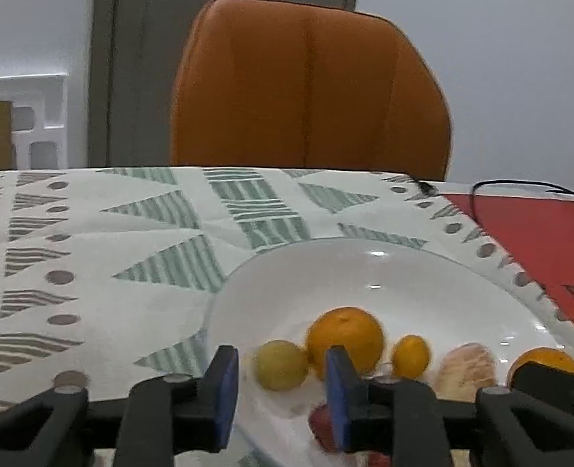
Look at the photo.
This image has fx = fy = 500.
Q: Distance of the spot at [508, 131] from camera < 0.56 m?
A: No.
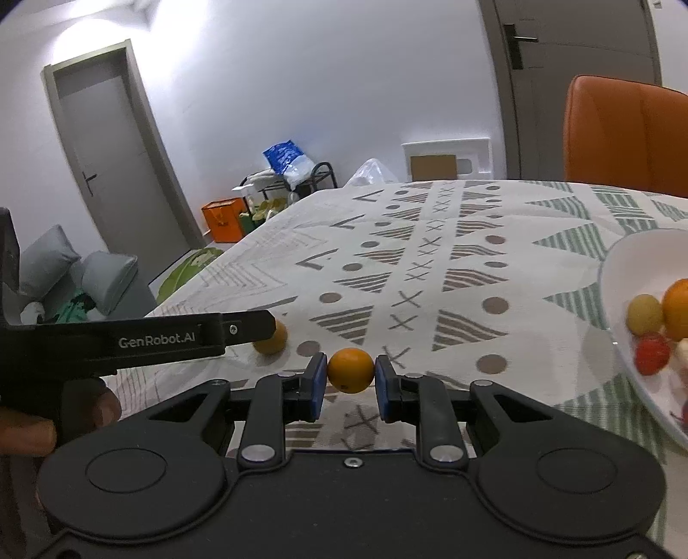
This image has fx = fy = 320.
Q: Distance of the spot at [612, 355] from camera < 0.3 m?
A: Yes.
